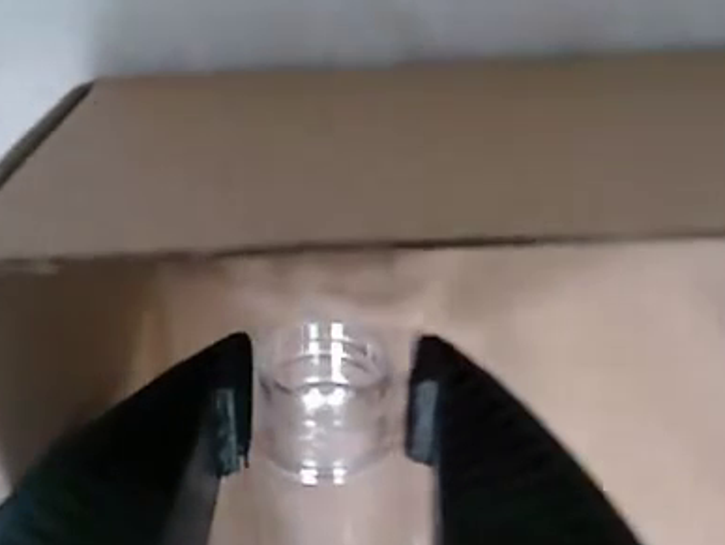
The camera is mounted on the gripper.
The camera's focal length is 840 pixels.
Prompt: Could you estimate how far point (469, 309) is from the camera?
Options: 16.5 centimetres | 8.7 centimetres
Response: 16.5 centimetres

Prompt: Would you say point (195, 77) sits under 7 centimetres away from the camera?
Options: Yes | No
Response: No

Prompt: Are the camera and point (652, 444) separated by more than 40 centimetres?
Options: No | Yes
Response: No

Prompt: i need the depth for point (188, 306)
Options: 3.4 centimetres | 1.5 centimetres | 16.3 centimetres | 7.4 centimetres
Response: 16.3 centimetres

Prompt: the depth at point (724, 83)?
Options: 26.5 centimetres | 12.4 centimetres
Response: 12.4 centimetres

